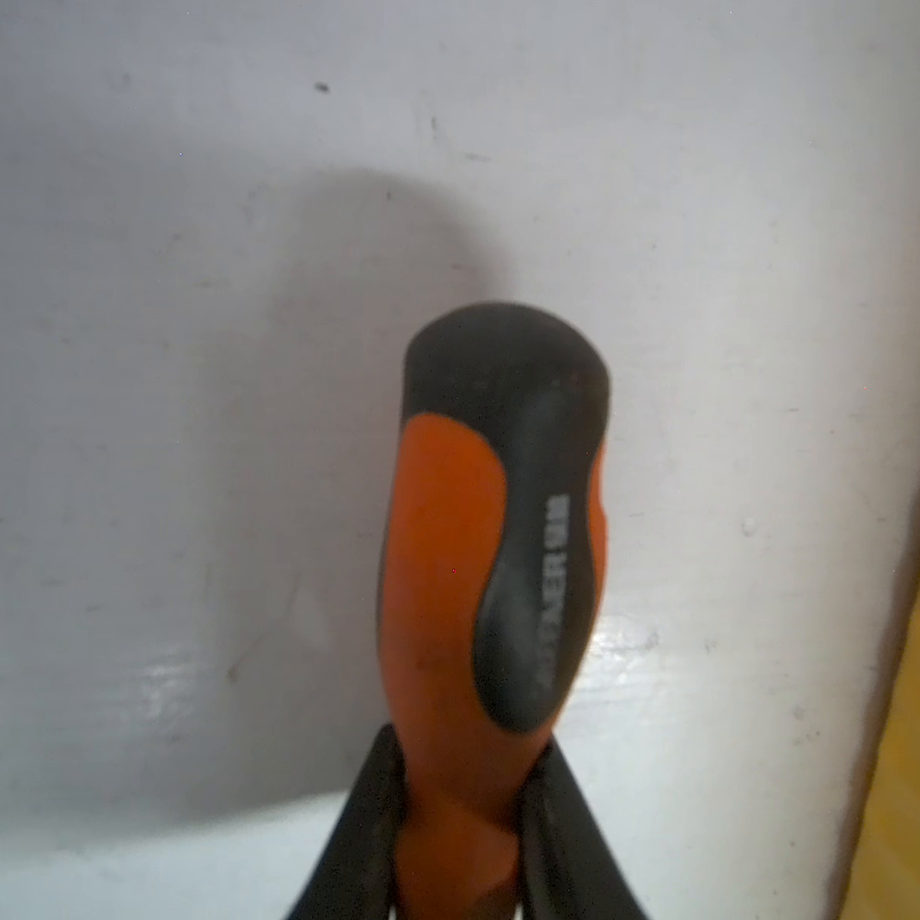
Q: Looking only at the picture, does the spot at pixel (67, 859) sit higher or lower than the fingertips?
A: lower
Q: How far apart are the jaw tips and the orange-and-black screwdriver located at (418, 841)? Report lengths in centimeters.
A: about 2.5 cm
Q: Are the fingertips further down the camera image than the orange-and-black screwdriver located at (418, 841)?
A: no
